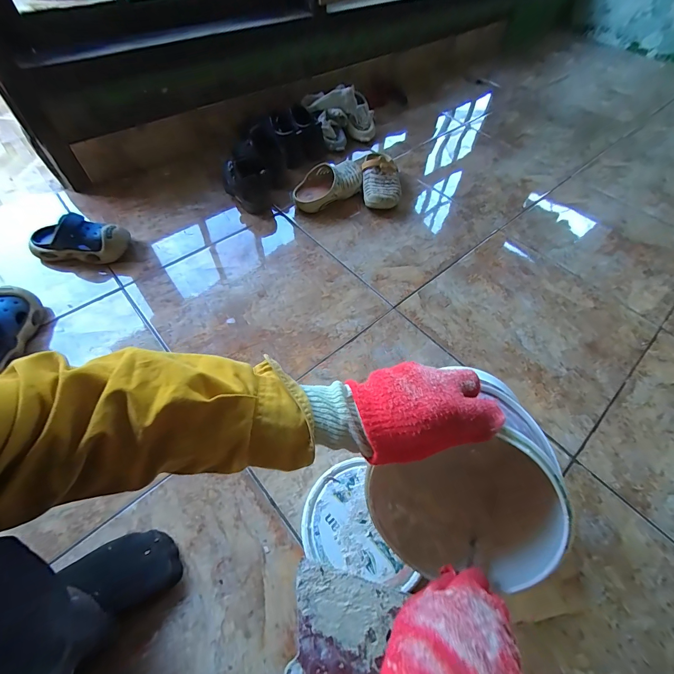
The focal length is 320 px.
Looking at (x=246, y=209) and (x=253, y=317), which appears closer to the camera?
(x=253, y=317)

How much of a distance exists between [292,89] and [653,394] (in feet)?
3.985

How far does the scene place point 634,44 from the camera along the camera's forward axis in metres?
1.683

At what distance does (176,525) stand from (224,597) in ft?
0.372

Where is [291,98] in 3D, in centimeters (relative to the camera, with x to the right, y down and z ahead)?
(-14.5, -76.6, 103.9)

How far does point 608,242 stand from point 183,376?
101.9 cm

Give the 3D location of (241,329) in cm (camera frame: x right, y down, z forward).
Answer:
(-18.6, -1.4, 63.3)

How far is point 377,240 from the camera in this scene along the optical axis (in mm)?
783

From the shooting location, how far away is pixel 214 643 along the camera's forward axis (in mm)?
387

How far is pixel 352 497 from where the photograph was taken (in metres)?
0.468

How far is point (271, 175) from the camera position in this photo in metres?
0.824

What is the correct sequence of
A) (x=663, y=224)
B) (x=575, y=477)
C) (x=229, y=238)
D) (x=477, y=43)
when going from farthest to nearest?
(x=477, y=43) > (x=663, y=224) > (x=229, y=238) > (x=575, y=477)

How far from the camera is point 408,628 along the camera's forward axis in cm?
23.6

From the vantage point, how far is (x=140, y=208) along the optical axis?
0.813 meters

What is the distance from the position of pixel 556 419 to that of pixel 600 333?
24.3 centimetres

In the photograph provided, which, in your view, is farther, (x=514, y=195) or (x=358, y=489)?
(x=514, y=195)

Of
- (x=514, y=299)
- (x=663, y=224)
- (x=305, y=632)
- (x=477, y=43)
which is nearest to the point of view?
(x=305, y=632)

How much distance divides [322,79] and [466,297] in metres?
0.905

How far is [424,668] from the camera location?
0.214 meters

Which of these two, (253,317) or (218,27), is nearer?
(253,317)

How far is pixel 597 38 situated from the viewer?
69.74 inches

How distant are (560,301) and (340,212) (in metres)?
0.556

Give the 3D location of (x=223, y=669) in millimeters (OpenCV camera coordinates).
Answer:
(-132, 387, 375)
